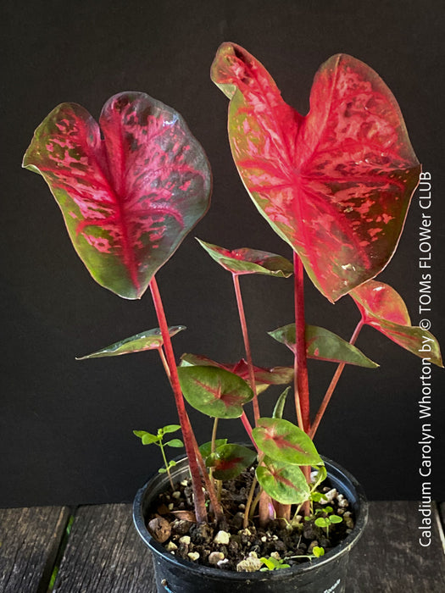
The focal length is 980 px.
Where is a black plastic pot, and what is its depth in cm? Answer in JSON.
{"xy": [258, 580], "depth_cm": 54.1}
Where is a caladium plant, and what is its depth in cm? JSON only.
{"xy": [302, 202], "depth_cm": 48.8}
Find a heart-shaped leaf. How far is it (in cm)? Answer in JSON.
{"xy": [324, 165], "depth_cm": 49.8}
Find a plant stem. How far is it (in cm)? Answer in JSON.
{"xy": [180, 405], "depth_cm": 56.6}
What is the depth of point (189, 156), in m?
0.491
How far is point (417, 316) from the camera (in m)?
0.721
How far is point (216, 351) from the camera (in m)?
0.742
